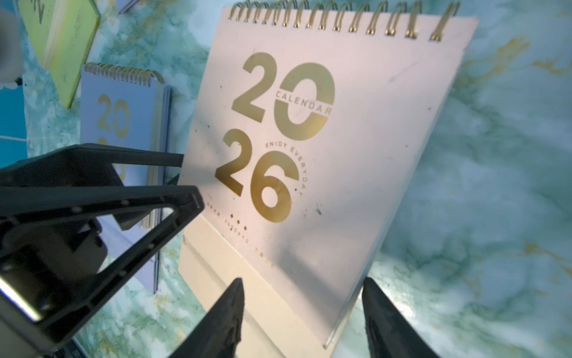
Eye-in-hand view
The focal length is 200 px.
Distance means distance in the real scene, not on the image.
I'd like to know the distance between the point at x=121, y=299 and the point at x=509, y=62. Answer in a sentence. It's about 40.2 centimetres.
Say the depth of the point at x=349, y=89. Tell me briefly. 8.9 centimetres from the camera.
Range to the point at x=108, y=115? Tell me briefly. About 21.4 centimetres from the camera.
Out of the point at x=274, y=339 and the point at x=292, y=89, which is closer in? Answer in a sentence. The point at x=292, y=89 is nearer.
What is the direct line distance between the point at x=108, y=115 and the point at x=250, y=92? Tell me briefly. Approximately 19.8 centimetres.
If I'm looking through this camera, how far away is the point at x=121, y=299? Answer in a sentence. It's 25.1 centimetres away.
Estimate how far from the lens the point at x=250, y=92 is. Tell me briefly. 12.1 centimetres from the camera.
